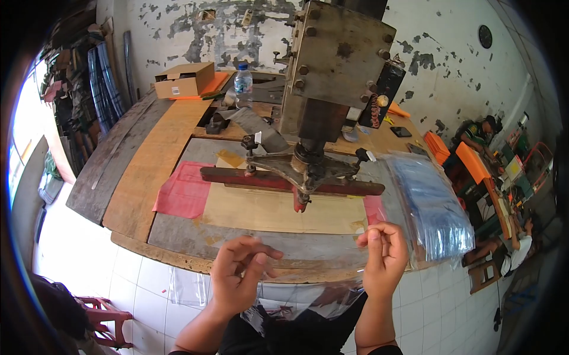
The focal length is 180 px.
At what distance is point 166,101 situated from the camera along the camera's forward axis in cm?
73.0

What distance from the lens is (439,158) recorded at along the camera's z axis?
1570 mm

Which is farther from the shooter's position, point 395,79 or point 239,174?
point 395,79

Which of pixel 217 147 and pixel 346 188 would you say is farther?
pixel 217 147

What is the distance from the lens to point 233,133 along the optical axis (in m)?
0.624

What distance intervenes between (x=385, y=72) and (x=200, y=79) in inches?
30.50

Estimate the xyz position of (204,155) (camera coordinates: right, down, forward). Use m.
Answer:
(-0.271, -0.064, 0.533)

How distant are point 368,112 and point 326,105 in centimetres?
36.4

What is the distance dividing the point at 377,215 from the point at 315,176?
313mm

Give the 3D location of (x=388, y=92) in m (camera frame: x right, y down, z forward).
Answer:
(0.321, -0.272, 0.485)

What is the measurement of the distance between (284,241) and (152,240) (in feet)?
1.106

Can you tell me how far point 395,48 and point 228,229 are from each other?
1797mm

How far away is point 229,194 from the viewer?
18.23 inches

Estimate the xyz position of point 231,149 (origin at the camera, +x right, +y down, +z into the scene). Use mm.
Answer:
(-187, -85, 567)

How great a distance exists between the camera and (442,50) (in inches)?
37.80

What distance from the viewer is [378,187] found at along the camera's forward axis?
0.465 metres

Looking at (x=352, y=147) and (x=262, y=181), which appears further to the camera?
(x=352, y=147)

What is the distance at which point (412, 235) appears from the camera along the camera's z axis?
0.465 meters

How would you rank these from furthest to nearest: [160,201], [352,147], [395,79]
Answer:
[352,147] → [395,79] → [160,201]

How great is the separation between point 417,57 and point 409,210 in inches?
61.90

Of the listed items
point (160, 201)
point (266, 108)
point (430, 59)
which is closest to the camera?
point (160, 201)

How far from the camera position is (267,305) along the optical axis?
92.7 cm

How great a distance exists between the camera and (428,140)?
1.716 m
